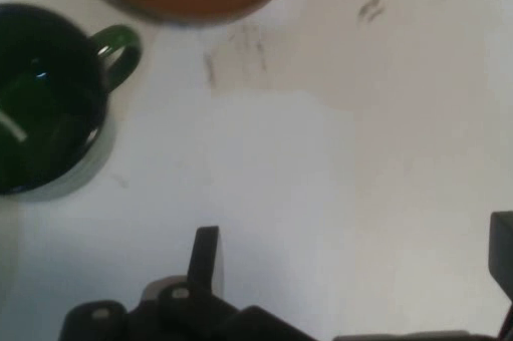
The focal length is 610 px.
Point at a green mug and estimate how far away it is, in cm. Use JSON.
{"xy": [14, 98], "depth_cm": 32.9}
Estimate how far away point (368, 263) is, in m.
0.339
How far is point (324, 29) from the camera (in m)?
0.365
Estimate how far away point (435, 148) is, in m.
0.356
